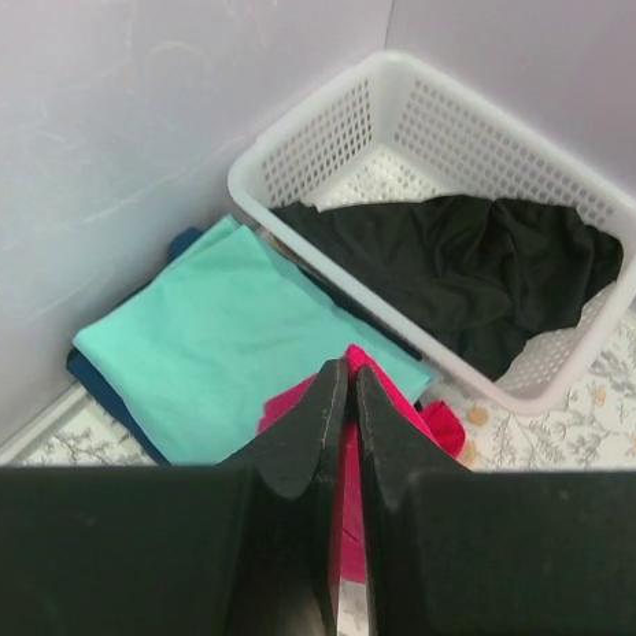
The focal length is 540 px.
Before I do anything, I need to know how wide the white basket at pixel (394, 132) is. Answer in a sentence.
From the image, the width of the white basket at pixel (394, 132) is estimated at 35.5 centimetres.
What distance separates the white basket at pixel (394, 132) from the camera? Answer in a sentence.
Along the camera's viewing axis, the white basket at pixel (394, 132) is 62.7 centimetres out.
